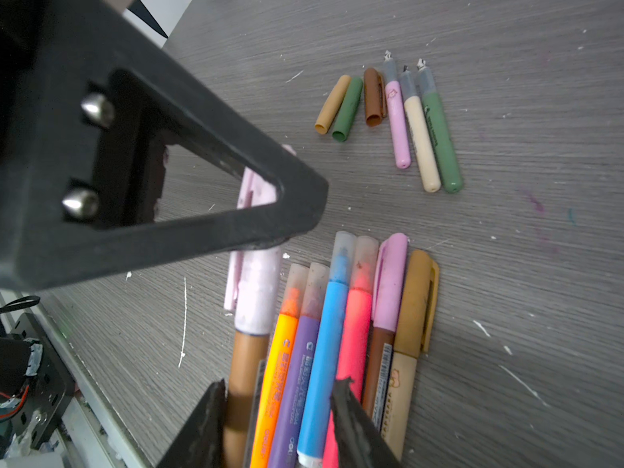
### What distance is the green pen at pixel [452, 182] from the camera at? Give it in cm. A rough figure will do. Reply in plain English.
In camera coordinates, the green pen at pixel [452, 182] has a depth of 17 centimeters.

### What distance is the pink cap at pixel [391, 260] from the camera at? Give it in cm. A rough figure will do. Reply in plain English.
In camera coordinates, the pink cap at pixel [391, 260] has a depth of 17 centimeters.

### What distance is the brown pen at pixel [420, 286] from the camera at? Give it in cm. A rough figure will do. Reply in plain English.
In camera coordinates, the brown pen at pixel [420, 286] has a depth of 15 centimeters.

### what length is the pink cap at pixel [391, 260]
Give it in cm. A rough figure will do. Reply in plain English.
In real life, the pink cap at pixel [391, 260] is about 6 centimeters long.

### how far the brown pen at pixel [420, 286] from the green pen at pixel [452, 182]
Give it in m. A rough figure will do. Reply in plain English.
The green pen at pixel [452, 182] lies at a distance from the brown pen at pixel [420, 286] of about 0.07 meters.

